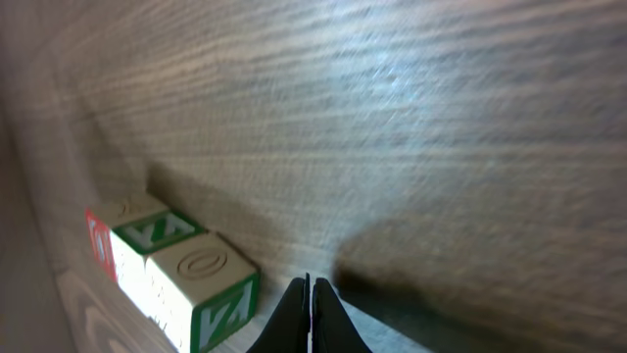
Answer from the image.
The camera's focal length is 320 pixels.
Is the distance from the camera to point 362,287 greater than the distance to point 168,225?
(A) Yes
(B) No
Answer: (B) No
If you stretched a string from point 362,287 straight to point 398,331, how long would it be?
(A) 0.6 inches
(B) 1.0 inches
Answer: (A) 0.6 inches
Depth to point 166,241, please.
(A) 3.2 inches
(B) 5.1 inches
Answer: (B) 5.1 inches
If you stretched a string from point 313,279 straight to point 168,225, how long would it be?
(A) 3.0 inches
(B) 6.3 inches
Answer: (A) 3.0 inches
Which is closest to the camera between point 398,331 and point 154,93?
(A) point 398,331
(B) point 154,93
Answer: (A) point 398,331
